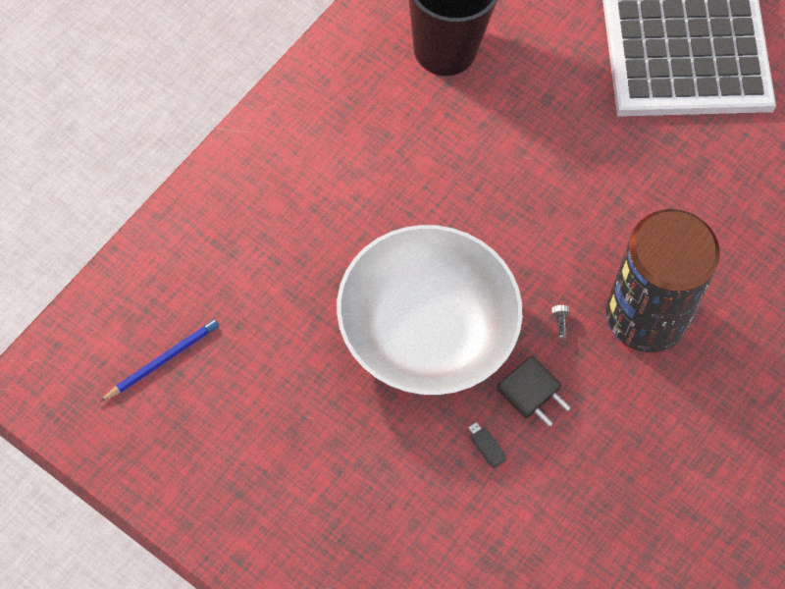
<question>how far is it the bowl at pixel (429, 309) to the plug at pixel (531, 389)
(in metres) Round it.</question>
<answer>Around 0.1 m.</answer>
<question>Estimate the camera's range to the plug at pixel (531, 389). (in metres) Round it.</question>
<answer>Around 1.4 m.</answer>
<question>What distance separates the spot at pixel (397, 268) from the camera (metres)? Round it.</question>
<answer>Around 1.5 m.</answer>
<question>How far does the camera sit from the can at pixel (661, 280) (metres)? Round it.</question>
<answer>Around 1.3 m.</answer>
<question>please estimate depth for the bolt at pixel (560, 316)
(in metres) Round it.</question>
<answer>Around 1.4 m.</answer>
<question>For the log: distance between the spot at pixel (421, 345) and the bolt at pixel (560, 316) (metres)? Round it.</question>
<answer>Around 0.1 m.</answer>
